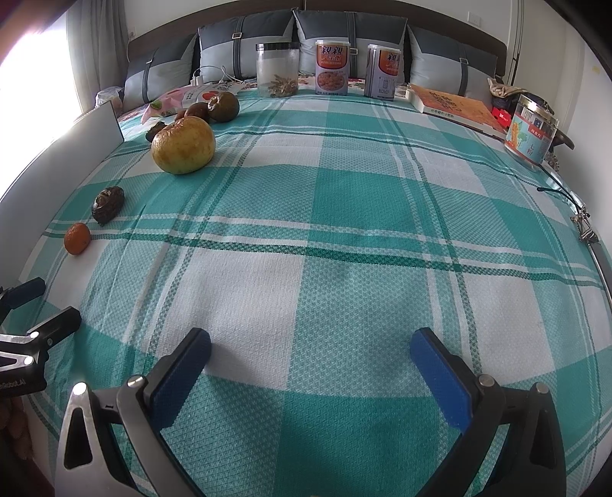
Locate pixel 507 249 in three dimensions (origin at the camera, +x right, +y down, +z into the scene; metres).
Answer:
(0.160, -0.011, 0.141)

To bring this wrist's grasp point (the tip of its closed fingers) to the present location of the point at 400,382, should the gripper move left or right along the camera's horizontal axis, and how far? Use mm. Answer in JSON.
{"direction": "right", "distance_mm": 41}

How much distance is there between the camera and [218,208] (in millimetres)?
165

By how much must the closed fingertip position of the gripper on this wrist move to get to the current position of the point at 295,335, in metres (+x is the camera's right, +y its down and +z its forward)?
(-0.008, -0.002, -0.020)

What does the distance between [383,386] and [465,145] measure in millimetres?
342

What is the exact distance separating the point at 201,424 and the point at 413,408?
3.83 inches

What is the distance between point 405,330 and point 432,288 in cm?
3.3

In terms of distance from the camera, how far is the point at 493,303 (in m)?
0.115

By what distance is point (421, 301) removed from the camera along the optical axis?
0.119 metres

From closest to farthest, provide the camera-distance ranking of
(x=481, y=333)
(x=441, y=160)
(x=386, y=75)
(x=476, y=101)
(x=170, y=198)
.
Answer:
1. (x=481, y=333)
2. (x=170, y=198)
3. (x=441, y=160)
4. (x=386, y=75)
5. (x=476, y=101)

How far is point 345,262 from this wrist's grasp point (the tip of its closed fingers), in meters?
0.042

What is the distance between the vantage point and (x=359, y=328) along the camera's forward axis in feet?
0.365

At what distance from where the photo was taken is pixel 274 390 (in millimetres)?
93

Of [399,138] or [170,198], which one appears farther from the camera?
[399,138]

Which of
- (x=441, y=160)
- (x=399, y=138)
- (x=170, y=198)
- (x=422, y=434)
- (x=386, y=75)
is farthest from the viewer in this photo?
(x=386, y=75)

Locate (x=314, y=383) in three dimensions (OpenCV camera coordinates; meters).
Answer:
(0.002, 0.054, 0.095)

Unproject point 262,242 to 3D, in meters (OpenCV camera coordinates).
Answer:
(-0.029, -0.013, 0.145)

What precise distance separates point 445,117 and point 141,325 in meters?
0.512

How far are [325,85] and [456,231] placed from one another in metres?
0.375

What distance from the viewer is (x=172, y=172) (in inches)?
7.46

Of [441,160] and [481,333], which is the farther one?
[441,160]

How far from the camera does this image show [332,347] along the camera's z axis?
0.106 metres

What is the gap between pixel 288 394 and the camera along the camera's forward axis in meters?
0.092

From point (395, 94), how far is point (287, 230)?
503 mm

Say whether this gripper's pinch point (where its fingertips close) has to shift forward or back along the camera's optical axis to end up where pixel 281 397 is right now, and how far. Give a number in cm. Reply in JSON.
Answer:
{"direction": "back", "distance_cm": 3.8}

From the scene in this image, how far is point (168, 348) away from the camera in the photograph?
10.2cm

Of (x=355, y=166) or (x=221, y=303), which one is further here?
(x=355, y=166)
